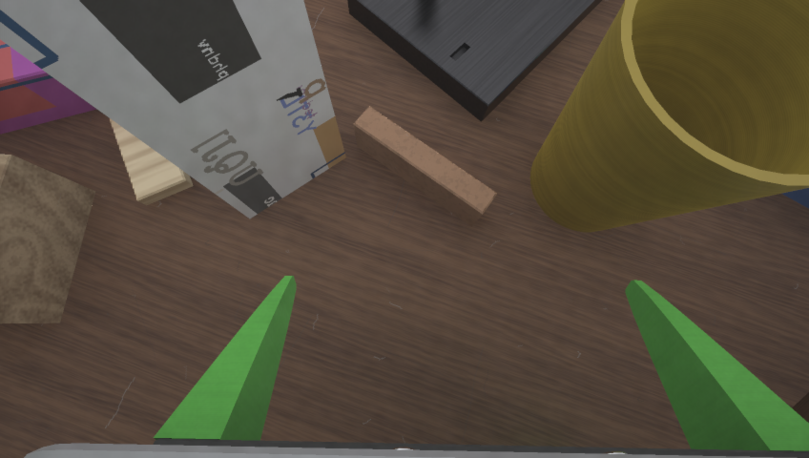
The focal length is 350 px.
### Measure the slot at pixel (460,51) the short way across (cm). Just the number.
0.4

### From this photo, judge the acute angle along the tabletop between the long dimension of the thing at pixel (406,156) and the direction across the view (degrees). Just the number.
36

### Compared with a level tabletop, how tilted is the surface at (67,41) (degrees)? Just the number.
90

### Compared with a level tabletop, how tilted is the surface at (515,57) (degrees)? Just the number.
0

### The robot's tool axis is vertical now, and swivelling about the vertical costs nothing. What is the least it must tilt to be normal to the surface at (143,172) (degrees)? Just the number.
0

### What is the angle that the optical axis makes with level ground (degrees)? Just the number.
75

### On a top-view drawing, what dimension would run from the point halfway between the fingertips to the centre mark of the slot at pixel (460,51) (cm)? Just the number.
12.7

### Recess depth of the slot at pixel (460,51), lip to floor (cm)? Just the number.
0.3

